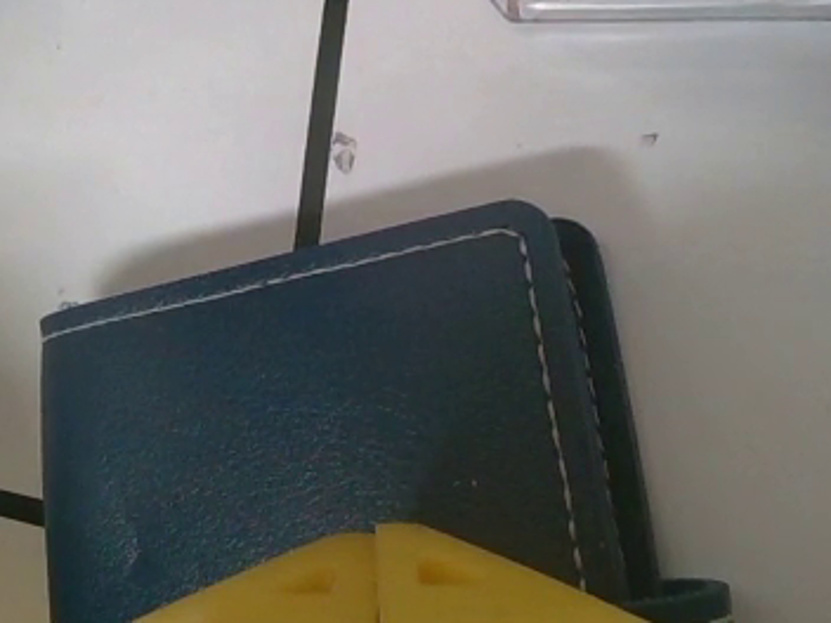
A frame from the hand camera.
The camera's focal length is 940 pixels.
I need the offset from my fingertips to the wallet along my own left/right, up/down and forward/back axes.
right: 0.005 meters; up: 0.013 meters; forward: 0.017 meters

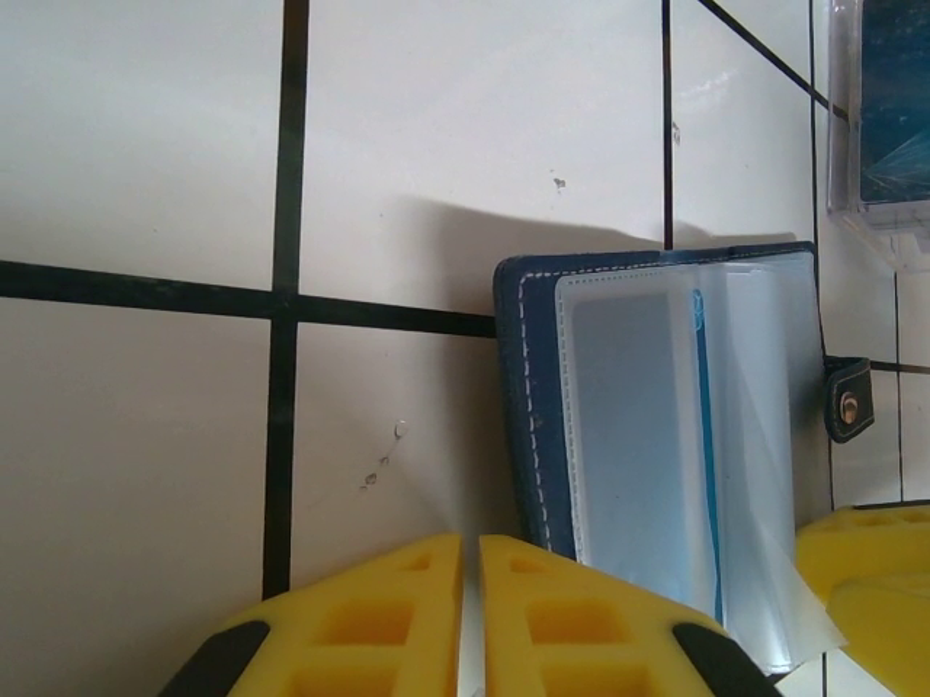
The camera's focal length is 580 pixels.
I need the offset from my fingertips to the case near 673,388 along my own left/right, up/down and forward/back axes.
right: 0.043 meters; up: 0.012 meters; forward: 0.036 meters

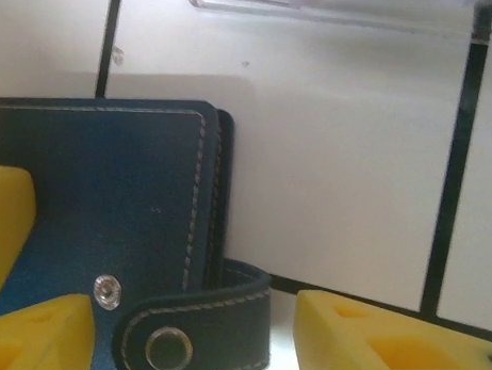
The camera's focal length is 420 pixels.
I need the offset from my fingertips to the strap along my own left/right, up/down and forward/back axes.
left: 0.001 meters; down: 0.007 meters; back: 0.002 meters

